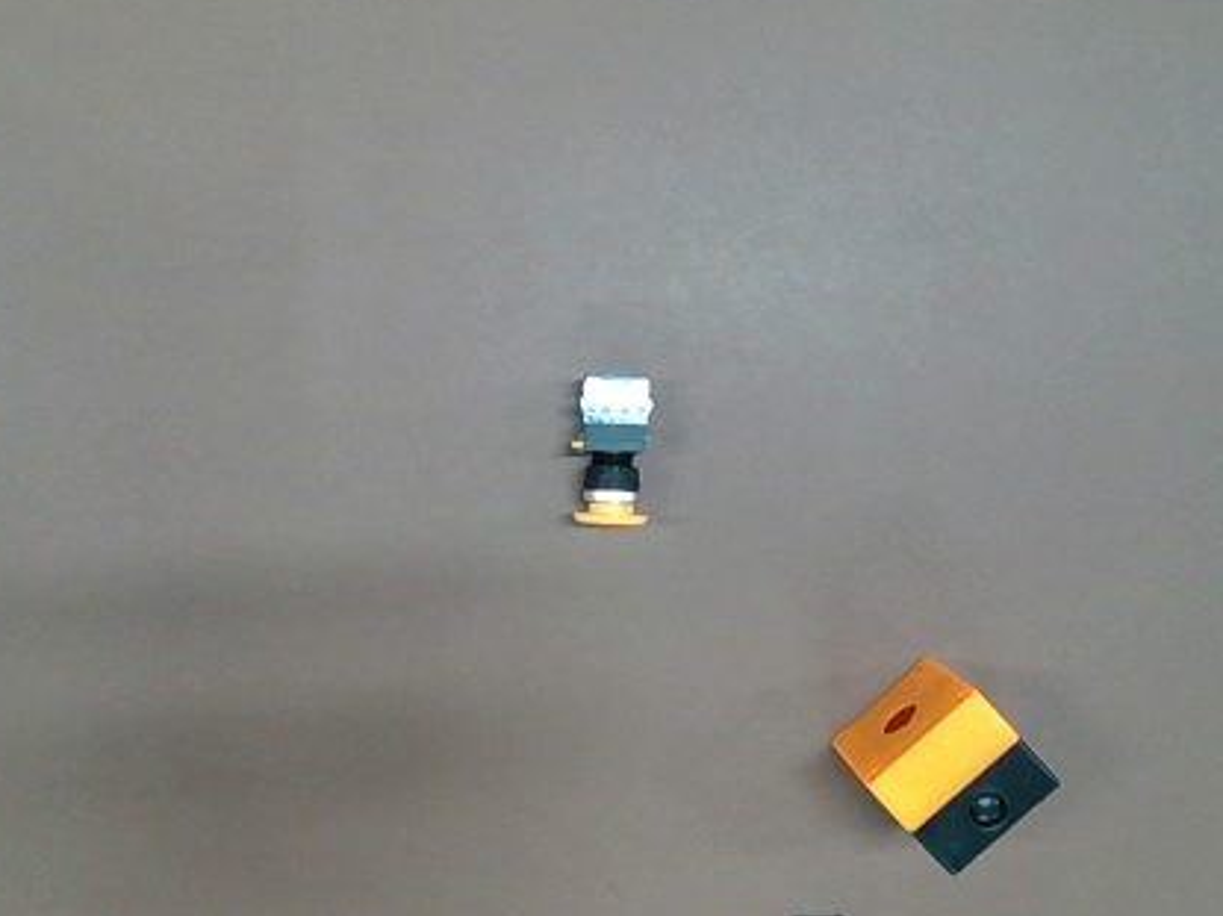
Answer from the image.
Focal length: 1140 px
What does the orange block @ (x=932, y=734) measure across? Use a full sentence.

The estimated width of the orange block @ (x=932, y=734) is 7.1 centimetres.

